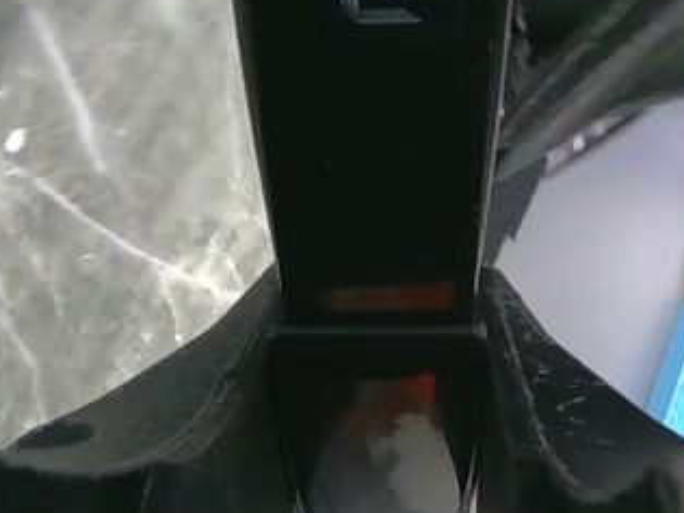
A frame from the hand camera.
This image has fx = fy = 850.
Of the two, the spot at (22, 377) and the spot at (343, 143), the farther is the spot at (22, 377).
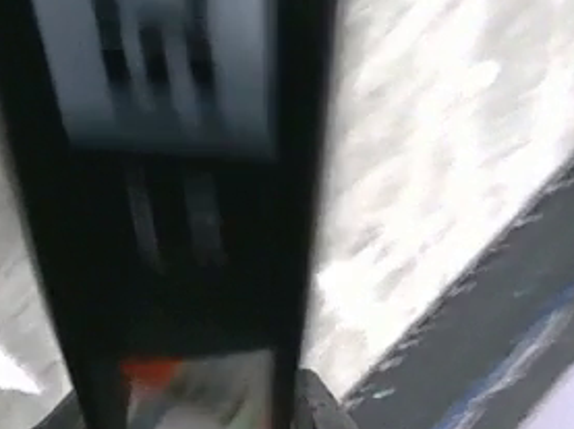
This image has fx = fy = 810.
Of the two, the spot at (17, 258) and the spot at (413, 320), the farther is the spot at (413, 320).
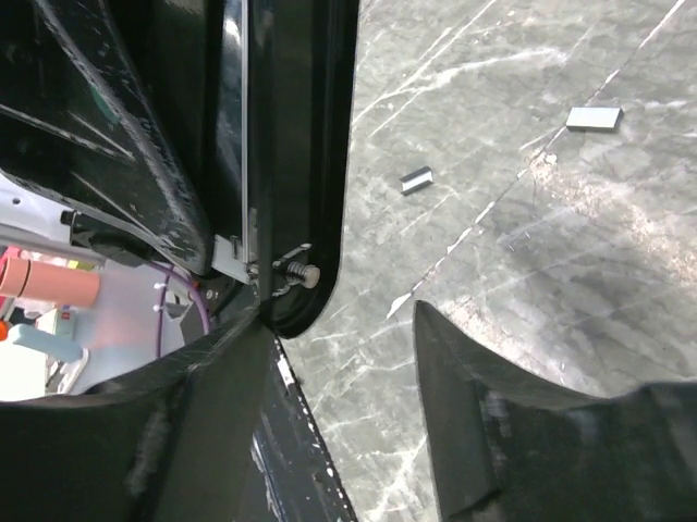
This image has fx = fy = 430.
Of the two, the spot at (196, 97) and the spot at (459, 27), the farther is the spot at (459, 27).
